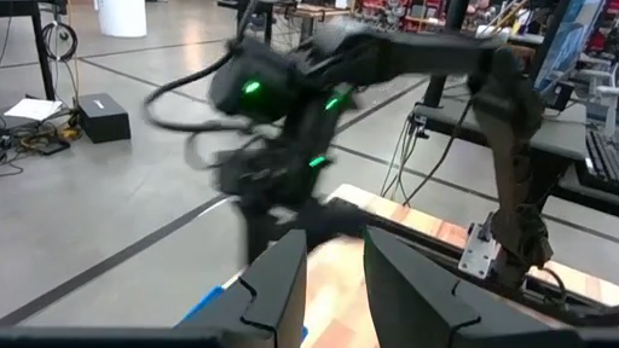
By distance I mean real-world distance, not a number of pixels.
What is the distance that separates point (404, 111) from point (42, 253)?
11.787 feet

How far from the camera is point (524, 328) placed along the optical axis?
0.190 ft

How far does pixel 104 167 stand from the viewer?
2656 millimetres

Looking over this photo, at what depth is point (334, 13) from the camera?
5.081 m

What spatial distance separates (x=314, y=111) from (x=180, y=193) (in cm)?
225.8

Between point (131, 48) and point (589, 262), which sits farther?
point (131, 48)

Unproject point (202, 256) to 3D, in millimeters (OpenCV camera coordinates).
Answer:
(-544, 420, 1976)

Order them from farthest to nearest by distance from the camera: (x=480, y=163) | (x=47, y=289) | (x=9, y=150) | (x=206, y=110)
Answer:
1. (x=206, y=110)
2. (x=480, y=163)
3. (x=9, y=150)
4. (x=47, y=289)

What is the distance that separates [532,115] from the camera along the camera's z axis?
493 millimetres

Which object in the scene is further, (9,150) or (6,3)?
(9,150)

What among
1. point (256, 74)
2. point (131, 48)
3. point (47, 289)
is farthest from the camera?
point (131, 48)

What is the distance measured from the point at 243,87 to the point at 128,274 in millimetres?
1761

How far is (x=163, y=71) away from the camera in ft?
15.140

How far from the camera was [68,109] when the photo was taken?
3044mm

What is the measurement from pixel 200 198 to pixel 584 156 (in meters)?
2.023

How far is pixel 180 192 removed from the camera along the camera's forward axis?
2.486 metres

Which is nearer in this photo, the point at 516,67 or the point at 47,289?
the point at 516,67

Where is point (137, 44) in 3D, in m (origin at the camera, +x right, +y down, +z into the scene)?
(-2.469, -1.863, 5.545)

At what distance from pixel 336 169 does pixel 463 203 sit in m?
0.921

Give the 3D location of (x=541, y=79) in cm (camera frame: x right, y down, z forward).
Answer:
(53.2, -21.8, 90.6)

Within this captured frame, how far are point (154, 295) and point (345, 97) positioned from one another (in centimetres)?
164.3

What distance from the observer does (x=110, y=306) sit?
64.48 inches

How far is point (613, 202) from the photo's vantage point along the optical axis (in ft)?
3.151
